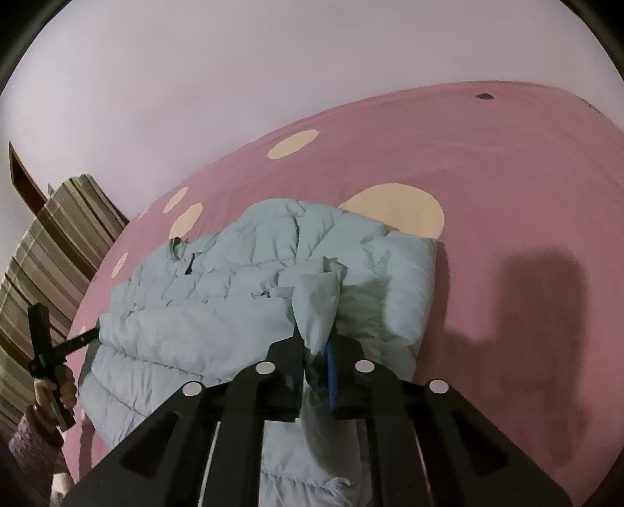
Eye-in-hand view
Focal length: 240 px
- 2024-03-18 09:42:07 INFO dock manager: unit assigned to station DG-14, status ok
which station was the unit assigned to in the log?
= DG-14
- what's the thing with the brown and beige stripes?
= striped fabric, maybe a curtain
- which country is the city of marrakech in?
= morocco
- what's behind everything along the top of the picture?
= it's a plain, pale wall.
- Which is at a greater distance from the camera, the spot at (227, 285) or the white wall at (273, 78)?
= white wall at (273, 78)
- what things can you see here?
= a pale blue quilted garment, a pink spotted surface, black grippers, a hand, striped fabric, a pale wall
